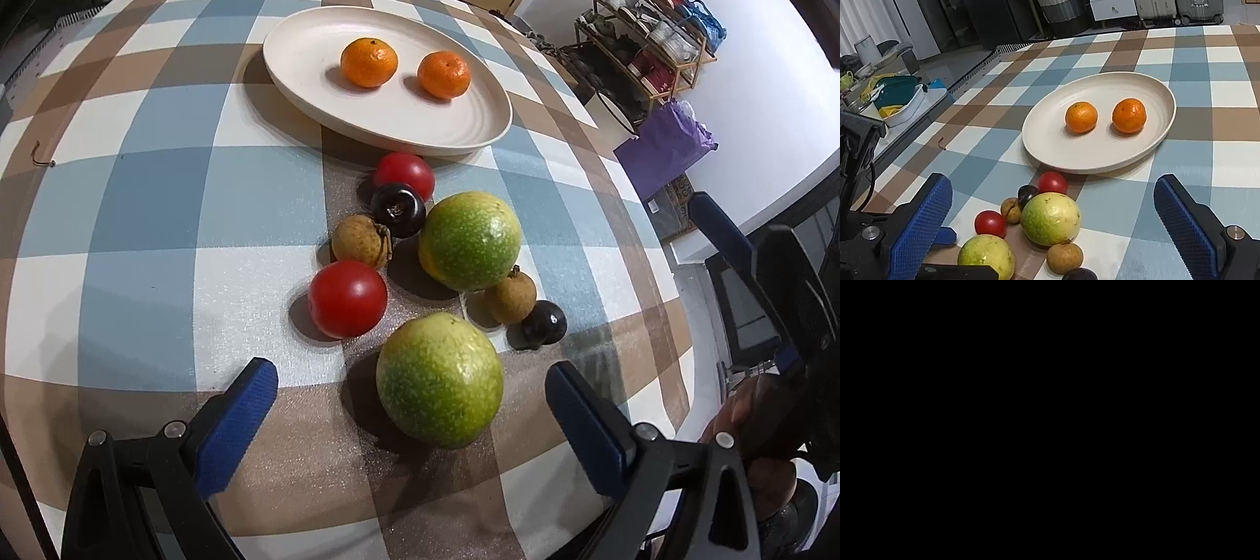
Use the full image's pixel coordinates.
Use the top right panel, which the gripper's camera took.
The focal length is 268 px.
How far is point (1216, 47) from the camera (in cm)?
43.5
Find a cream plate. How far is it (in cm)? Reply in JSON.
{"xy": [1041, 144], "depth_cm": 34.5}
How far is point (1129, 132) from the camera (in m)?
0.310
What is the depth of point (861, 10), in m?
2.927
